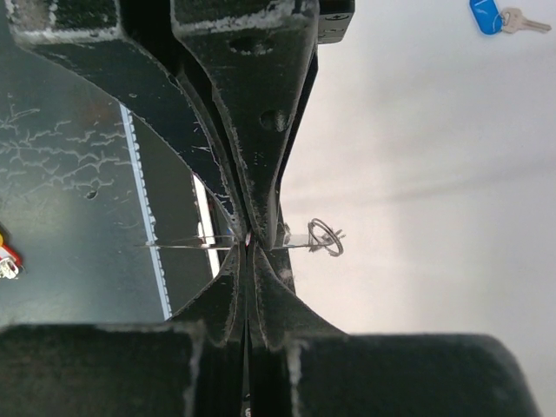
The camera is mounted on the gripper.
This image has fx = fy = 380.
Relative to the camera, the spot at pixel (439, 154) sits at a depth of 43 centimeters.
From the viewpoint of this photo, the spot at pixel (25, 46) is 6 centimeters away.
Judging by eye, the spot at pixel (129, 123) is 43 centimeters from the camera.
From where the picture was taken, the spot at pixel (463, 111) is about 43 centimeters away.
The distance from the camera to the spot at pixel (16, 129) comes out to 43 centimeters.
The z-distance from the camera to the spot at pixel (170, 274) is 44 centimeters.
